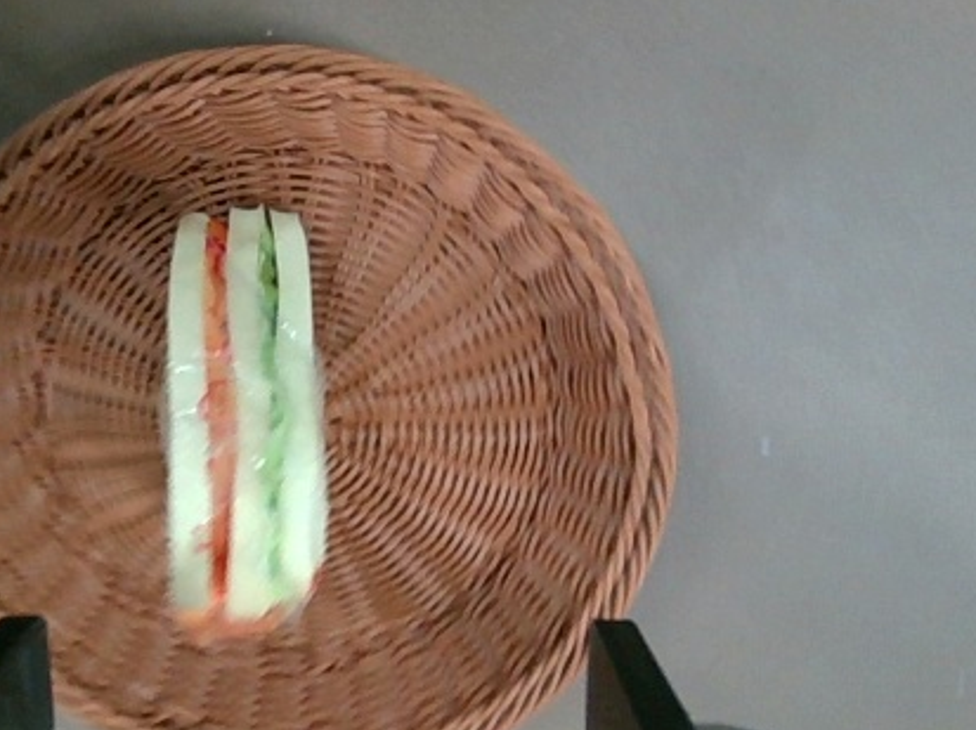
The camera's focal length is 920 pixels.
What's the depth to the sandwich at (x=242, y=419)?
about 30.1 cm
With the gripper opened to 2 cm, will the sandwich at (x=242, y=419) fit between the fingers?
nope
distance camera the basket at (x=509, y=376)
about 37.2 cm
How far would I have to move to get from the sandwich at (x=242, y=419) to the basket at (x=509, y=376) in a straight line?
about 12.1 cm
